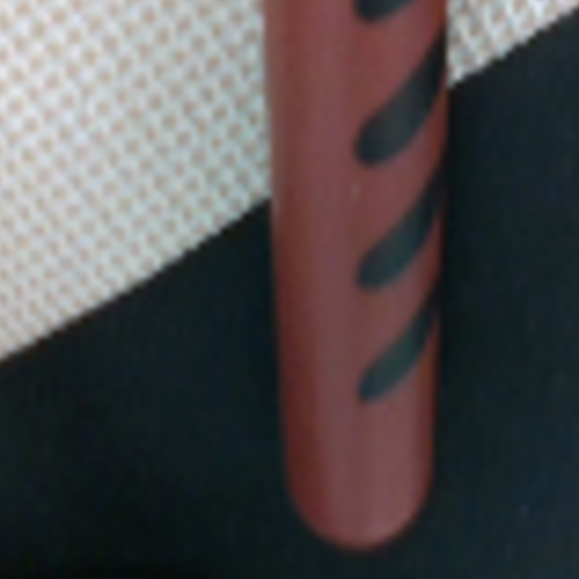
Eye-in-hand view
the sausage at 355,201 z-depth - 0.089 metres
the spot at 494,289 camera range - 0.114 metres
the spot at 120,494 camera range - 0.132 metres
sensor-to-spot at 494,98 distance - 0.104 metres
